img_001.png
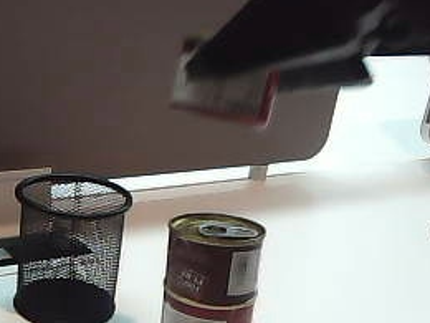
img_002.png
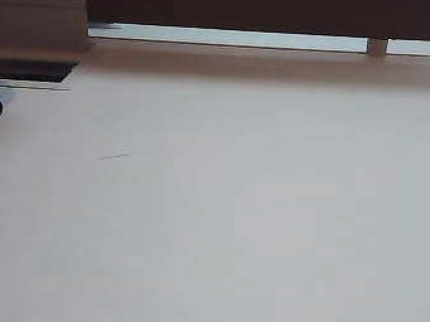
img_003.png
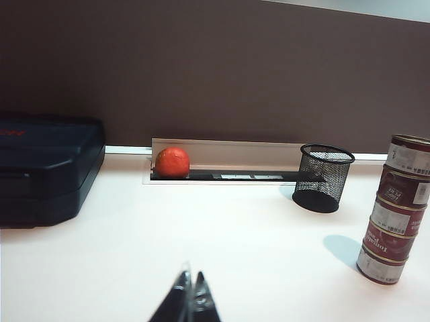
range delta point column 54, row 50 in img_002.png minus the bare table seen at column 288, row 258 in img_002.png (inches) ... 13
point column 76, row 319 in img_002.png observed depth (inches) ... 12
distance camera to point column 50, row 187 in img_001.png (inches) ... 24
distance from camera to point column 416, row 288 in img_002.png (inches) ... 12
